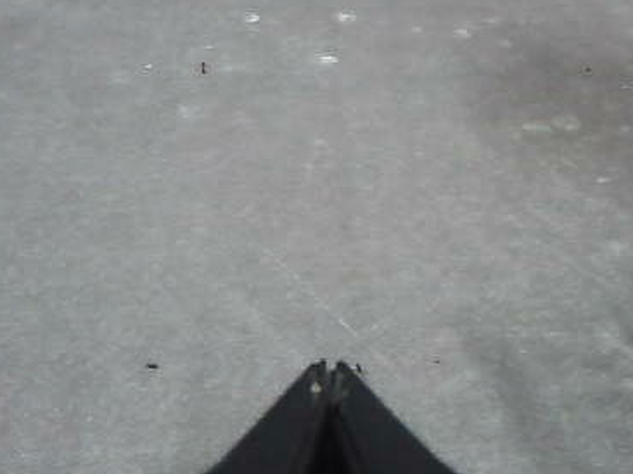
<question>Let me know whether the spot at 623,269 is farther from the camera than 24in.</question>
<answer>no</answer>
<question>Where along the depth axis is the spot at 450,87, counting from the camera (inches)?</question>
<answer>17.9</answer>
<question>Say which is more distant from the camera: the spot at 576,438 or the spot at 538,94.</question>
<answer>spot at 538,94</answer>
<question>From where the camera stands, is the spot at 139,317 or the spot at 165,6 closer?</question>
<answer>spot at 139,317</answer>
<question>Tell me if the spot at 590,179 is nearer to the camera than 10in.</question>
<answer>no</answer>
